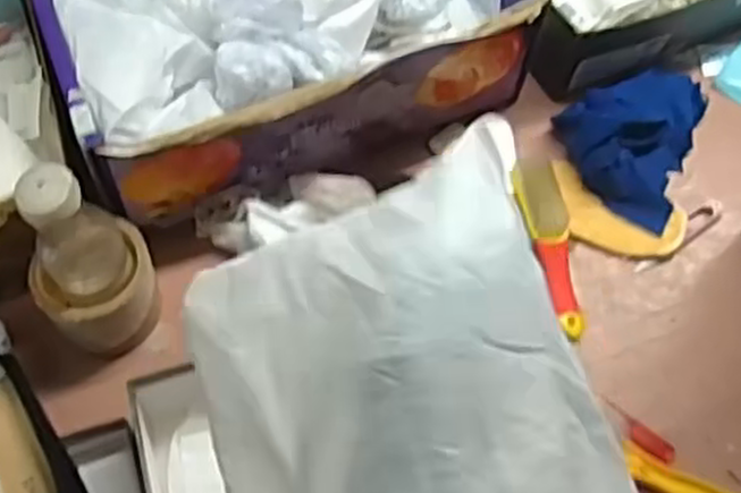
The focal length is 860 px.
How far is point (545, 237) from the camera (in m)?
0.703
